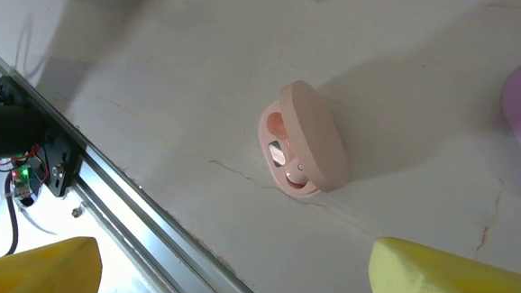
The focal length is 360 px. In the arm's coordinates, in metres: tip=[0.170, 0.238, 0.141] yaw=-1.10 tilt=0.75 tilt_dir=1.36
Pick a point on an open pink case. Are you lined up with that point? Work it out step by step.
Open pink case: at (302, 140)
Spot straight below the gripper: (370, 185)
Gap right in the image ≈ -0.017 m
Gap up in the image ≈ 0.027 m
Image right, in the arm's axes = (cos(yaw), sin(yaw)) = (cos(-1.10), sin(-1.10)) = (0.454, -0.891)
Image up, in the arm's axes = (-sin(yaw), cos(yaw)) = (0.891, 0.454)
Move = gap right × image right + gap up × image up = -0.017 × (0.454, -0.891) + 0.027 × (0.891, 0.454) = (0.016, 0.027) m
Target = tip + move = (0.170, 0.238) + (0.016, 0.027) = (0.186, 0.265) m
Length of the move = √(0.016² + 0.027²) = 0.031 m
Lined up (within 0.02 m)? 0.031 ≥ 0.02, so no
